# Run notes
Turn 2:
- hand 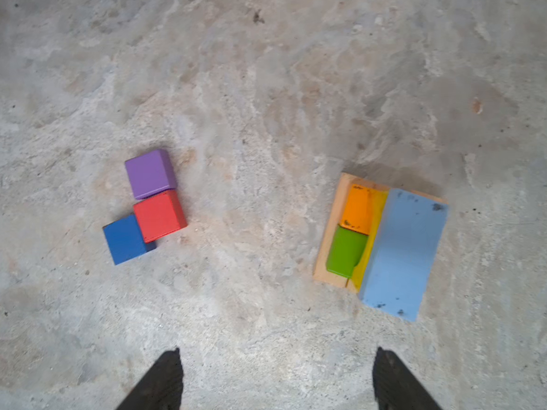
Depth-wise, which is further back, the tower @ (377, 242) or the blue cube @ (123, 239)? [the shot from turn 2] The blue cube
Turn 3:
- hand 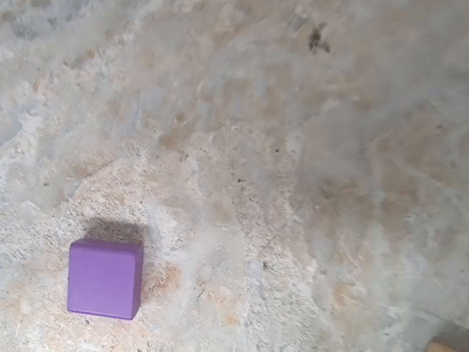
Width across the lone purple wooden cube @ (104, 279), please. 3.2 cm
